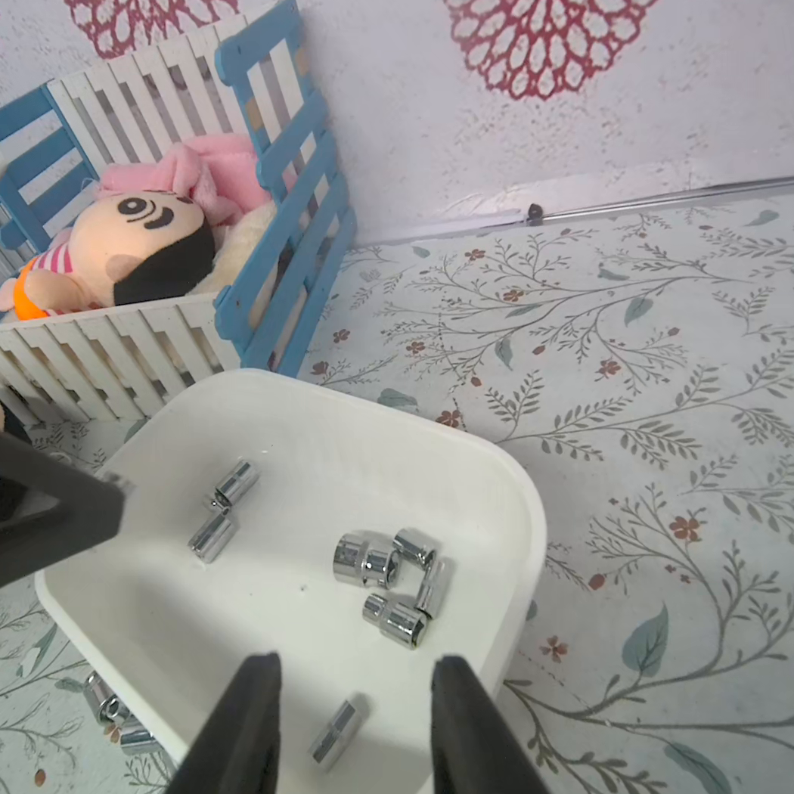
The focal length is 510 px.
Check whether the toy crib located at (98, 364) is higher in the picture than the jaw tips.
Yes.

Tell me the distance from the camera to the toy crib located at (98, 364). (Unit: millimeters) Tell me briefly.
It's about 413 mm away.

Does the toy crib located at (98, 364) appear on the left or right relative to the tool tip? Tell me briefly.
Left.

